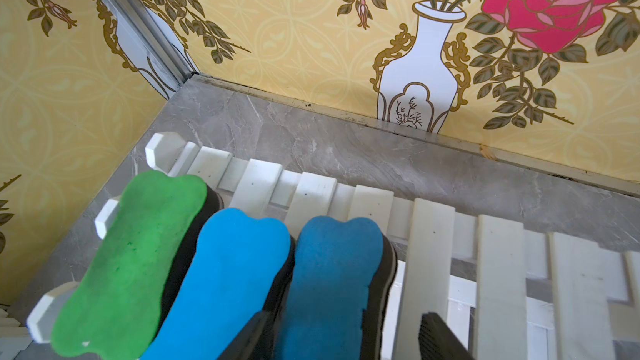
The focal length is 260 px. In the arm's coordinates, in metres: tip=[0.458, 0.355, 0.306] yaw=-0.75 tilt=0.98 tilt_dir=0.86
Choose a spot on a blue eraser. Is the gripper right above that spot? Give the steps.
Blue eraser: at (332, 286)
Where the gripper would land: (343, 326)
Error right in the picture ~ -0.003 m
Error up in the picture ~ 0.012 m
Picture right, in the arm's axes = (cos(yaw), sin(yaw)) = (cos(-0.75), sin(-0.75)) = (0.732, -0.682)
Picture up, in the arm's axes = (-sin(yaw), cos(yaw)) = (0.682, 0.732)
Move = error right * picture right + error up * picture up = -0.003 * (0.732, -0.682) + 0.012 * (0.682, 0.732) = (0.006, 0.011) m
Goal = tip + move = (0.458, 0.355) + (0.006, 0.011) = (0.464, 0.366) m
Distance to move = sqrt(0.006**2 + 0.011**2) = 0.013 m
Lined up (within 0.02 m)? 0.013 < 0.02, so yes
